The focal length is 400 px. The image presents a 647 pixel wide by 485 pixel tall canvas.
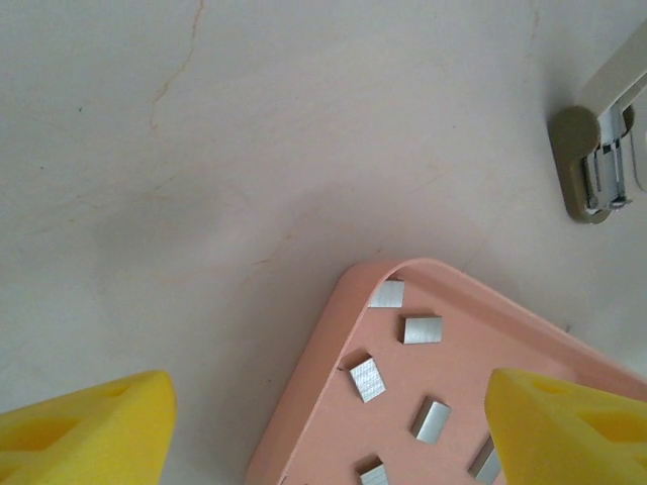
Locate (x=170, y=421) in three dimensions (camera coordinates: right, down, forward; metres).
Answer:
(-0.036, 0.042, 0.093)

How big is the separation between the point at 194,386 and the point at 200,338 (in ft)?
0.06

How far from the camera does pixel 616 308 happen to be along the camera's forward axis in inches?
9.33

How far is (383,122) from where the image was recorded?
17.4 centimetres

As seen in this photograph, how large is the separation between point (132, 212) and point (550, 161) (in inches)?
8.00

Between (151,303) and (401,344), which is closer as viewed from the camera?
(151,303)

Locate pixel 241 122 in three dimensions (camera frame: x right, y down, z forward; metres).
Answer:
(-0.032, -0.046, 0.154)

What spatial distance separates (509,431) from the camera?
8.3 cm

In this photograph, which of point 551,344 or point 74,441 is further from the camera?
point 551,344

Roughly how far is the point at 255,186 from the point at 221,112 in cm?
3.0

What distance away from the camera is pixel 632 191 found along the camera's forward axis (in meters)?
0.23

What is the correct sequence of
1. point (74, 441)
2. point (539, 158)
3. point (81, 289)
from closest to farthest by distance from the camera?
1. point (74, 441)
2. point (81, 289)
3. point (539, 158)

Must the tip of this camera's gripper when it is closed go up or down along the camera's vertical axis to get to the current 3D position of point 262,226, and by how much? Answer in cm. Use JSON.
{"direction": "up", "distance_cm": 4.1}

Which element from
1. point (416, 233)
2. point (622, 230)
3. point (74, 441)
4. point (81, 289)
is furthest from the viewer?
point (622, 230)

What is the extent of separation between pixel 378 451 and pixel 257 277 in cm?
10.3

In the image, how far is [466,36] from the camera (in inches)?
7.29

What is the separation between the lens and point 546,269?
0.21 m

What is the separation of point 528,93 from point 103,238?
20.6 cm

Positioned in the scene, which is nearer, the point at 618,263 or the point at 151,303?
the point at 151,303

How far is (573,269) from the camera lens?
22.2 centimetres

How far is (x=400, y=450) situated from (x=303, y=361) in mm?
73

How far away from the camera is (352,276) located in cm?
16.3

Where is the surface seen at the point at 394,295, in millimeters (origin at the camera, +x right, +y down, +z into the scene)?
(32, 24, 181)

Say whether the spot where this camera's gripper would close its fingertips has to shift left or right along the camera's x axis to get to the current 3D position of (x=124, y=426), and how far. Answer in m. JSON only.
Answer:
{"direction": "left", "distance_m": 0.039}

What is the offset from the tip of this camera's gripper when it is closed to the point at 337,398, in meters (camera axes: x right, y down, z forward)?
(0.004, 0.035, 0.083)

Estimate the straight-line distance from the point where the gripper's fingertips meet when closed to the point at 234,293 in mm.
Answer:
76

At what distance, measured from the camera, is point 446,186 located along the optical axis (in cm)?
18.8
